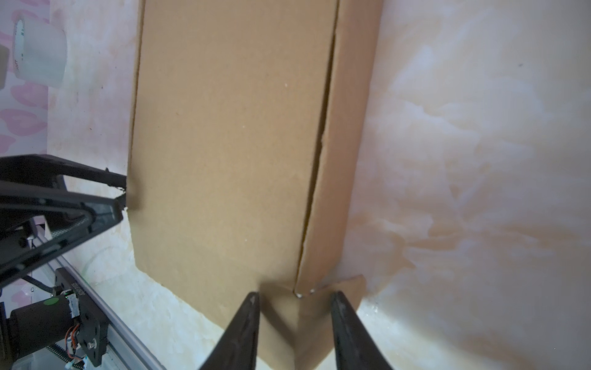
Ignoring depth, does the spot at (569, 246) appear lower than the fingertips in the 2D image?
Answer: No
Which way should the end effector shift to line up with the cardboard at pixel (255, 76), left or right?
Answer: Left
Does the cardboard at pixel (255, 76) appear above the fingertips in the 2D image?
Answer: Yes
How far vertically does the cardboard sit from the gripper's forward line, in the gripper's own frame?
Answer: Up by 0.087m
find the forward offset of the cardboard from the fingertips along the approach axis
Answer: 0.043m
